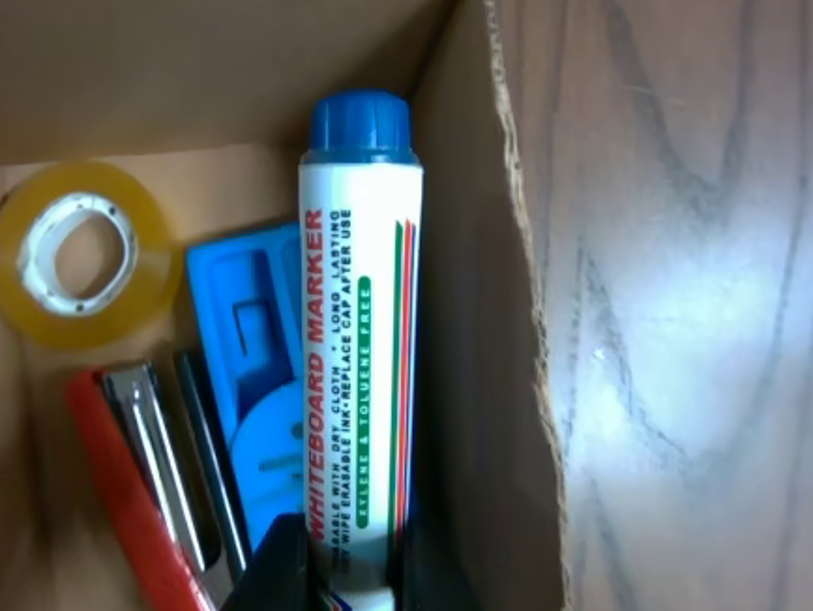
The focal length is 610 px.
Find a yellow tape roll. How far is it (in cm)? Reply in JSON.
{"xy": [75, 192], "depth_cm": 17.9}
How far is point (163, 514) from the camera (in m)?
0.181
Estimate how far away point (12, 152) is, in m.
0.179
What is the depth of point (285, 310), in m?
0.180
